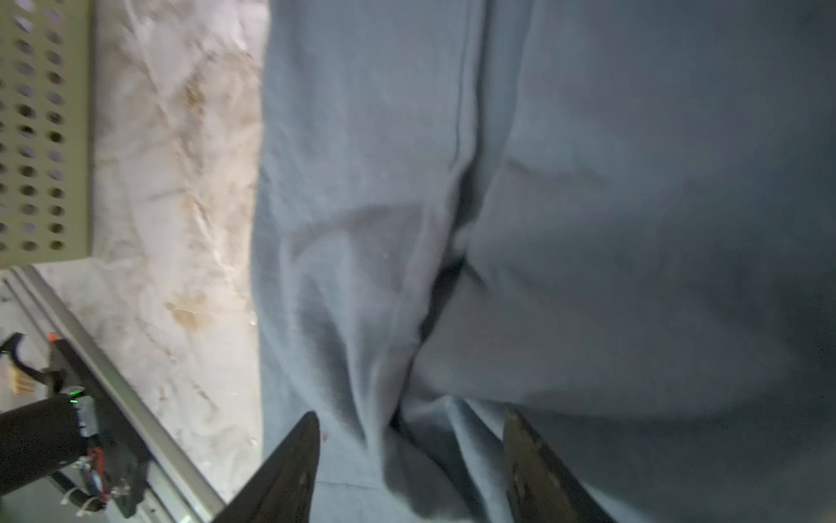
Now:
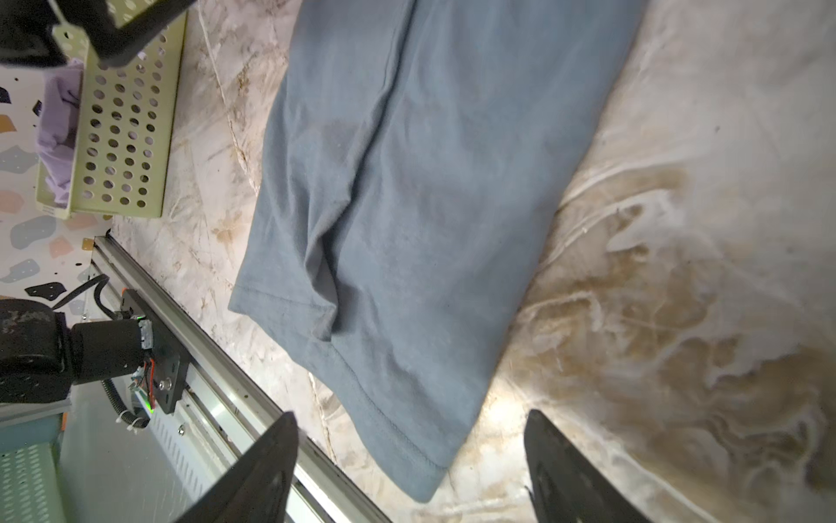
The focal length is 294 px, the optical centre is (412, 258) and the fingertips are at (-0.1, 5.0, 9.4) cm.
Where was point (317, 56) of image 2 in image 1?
[314, 115]
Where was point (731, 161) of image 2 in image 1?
out of view
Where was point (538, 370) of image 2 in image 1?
out of view
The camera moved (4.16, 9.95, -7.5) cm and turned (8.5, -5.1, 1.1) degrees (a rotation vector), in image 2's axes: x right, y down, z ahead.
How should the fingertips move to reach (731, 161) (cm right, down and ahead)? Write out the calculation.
In image 1: out of view, so can't triangulate
Depth ≈ 11.2 cm
Right of the camera ≈ 12.2 cm
Down from the camera ≈ -3.5 cm
Offset = (right, down, depth) - fingertips = (12.2, -3.5, 11.2) - (-0.1, 5.0, 9.4) = (12.3, -8.5, 1.8) cm
Would closing now pinch that exact spot? no
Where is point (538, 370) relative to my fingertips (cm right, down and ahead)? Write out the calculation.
In image 1: out of view, so can't triangulate
Depth ≈ 14.2 cm
Right of the camera ≈ 6.1 cm
Down from the camera ≈ 5.1 cm
Offset = (right, down, depth) - fingertips = (6.1, 5.1, 14.2) - (-0.1, 5.0, 9.4) = (6.2, 0.1, 4.8) cm
Would closing now pinch that exact spot? no
